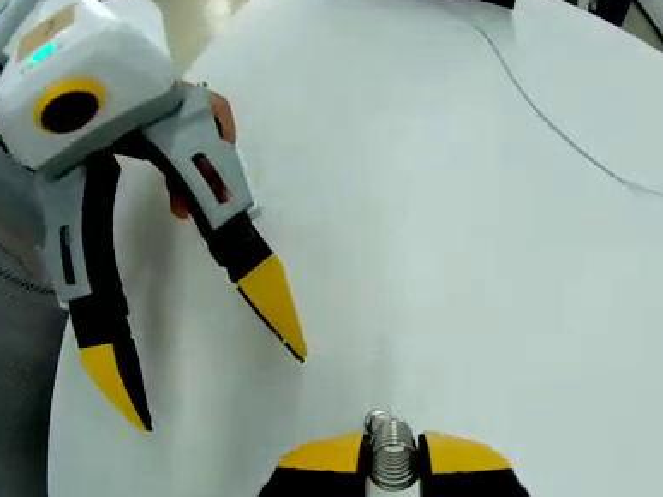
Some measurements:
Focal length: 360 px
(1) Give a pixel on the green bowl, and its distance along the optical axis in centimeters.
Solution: I can't tell, because I don't see any green bowl.
(2) Depth of point (204, 413) from the viewer? Round it.
Solution: 20 cm
(3) Where in the image can you see the spring?
Solution: (389, 449)
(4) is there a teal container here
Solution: no
